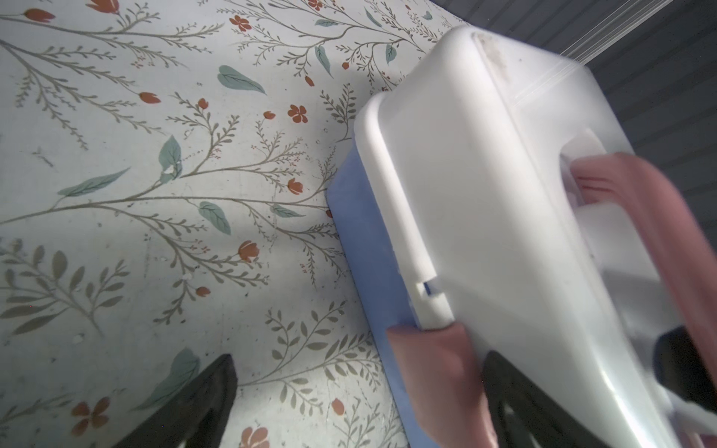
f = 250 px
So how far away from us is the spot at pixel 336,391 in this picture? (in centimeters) roughly 15.3 cm
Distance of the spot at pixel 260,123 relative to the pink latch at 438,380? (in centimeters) roughly 18.3 cm
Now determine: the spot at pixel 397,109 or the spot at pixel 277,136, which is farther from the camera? the spot at pixel 277,136
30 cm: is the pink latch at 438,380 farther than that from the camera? no
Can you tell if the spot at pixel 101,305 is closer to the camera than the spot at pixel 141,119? yes
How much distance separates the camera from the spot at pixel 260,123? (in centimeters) roughly 18.3 cm
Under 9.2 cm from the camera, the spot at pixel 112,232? no
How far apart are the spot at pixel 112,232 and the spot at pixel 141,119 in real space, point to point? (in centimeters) roughly 6.4 cm
